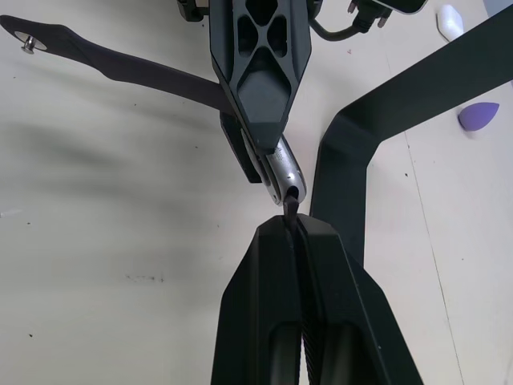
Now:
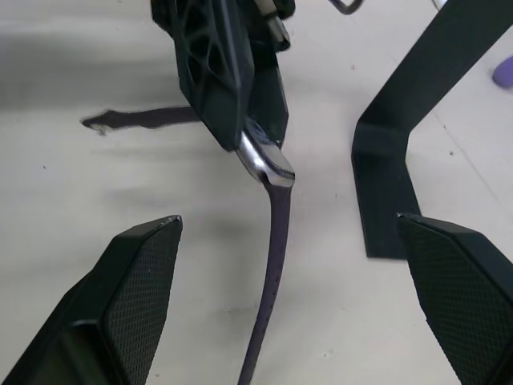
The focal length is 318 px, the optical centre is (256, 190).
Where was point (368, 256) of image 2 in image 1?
hidden
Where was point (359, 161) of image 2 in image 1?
[326, 153]
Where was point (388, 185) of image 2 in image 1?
[344, 186]
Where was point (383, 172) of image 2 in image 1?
[344, 172]
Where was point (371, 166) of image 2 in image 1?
[335, 162]
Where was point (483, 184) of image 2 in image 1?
[422, 212]
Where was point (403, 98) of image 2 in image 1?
[392, 105]
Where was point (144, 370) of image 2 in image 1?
on the gripper
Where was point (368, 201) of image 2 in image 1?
[321, 196]
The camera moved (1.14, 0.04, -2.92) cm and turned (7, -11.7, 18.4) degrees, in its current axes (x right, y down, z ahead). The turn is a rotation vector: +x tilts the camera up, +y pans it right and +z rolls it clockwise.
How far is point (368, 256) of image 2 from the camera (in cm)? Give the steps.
Same point in image 1: hidden, so can't triangulate
Depth ≈ 23.6 cm
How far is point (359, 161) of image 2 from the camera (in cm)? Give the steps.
Same point in image 1: (326, 153)
Lens distortion: small
Without the rotation = (326, 153) rotated by (-7, 11.7, -18.4) degrees = (386, 158)
Disparity in x = 386 - 359 = 27 px
Pixels from centre = 386 - 256 = 130 px
Depth = (focal length × move right - pixels from centre × move ahead) / disparity = (318 × 1.14 - 130 × (-2.92)) / 27 = (362.52 - (-379.6)) / 27 = 742.12 / 27 = 27.5 cm
